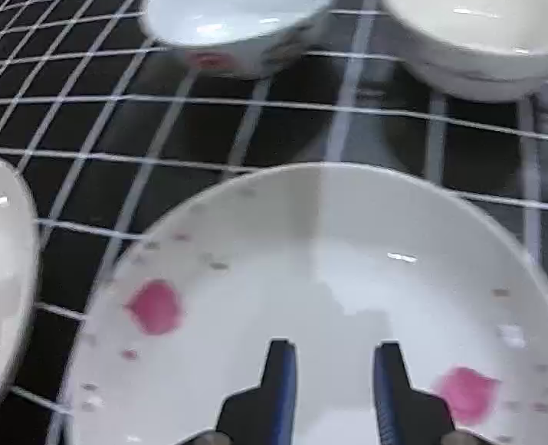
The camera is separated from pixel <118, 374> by 7 inches.
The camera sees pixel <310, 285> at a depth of 8 inches.
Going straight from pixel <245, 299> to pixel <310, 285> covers 1 inch.
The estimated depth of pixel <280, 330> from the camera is 8 inches.
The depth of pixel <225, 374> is 7 inches.
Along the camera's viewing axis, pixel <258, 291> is 8 inches out.
